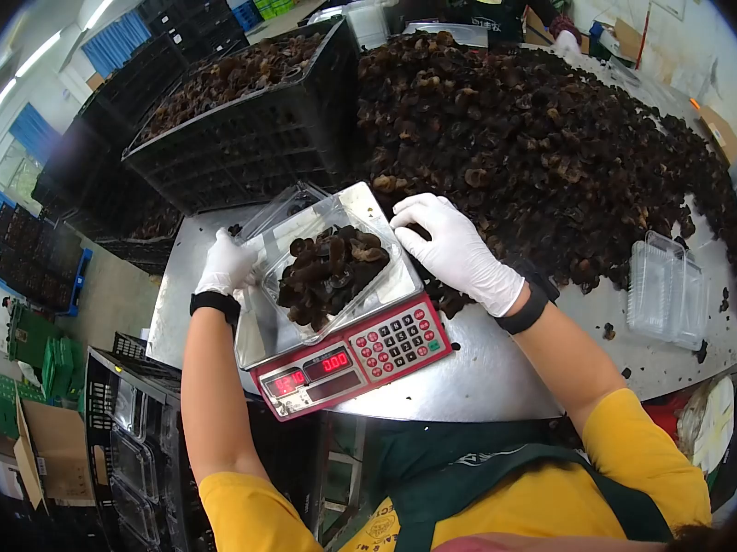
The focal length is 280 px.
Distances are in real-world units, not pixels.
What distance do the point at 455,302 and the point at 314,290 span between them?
0.758 ft

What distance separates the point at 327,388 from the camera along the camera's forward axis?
1.314 feet

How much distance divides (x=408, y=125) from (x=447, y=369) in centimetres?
43.8

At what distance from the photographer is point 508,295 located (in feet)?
0.84

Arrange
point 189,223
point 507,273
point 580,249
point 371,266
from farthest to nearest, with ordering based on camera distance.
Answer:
point 189,223 → point 580,249 → point 371,266 → point 507,273

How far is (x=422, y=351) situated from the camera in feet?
1.28

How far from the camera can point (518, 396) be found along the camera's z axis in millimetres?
368

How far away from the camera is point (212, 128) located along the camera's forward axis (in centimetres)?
42.0

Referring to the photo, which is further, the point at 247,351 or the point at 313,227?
the point at 313,227

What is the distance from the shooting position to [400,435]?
0.45 meters

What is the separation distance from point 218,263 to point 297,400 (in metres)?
0.24

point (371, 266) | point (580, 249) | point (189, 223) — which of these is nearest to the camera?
point (371, 266)

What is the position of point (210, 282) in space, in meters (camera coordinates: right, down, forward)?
(-0.190, 0.009, 0.304)

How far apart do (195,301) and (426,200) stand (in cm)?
29.6

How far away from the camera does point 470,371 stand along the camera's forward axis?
0.41m

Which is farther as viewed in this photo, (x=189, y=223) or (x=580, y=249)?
(x=189, y=223)

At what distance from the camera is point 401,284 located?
1.224 ft

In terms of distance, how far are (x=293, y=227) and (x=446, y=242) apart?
10.78 inches

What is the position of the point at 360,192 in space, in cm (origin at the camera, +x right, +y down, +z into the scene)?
(-1.3, -13.7, 45.2)

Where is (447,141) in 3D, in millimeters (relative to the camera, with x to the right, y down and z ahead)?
(148, -252, 473)

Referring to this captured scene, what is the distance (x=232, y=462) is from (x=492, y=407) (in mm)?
367

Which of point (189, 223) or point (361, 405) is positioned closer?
point (361, 405)

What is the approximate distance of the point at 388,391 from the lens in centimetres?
43.1
